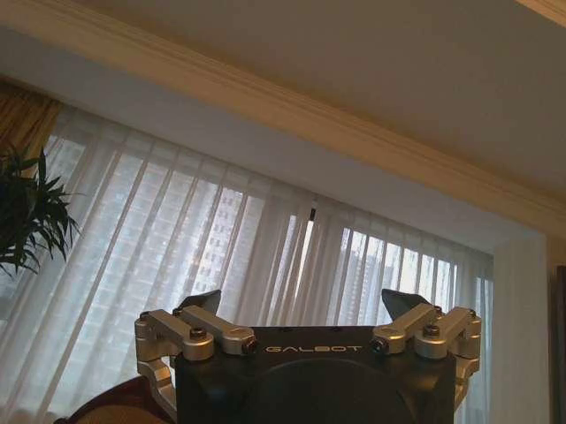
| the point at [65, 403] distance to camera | 205 centimeters |
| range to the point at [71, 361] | 211 centimeters |
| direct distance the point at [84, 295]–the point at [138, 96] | 130 centimeters |
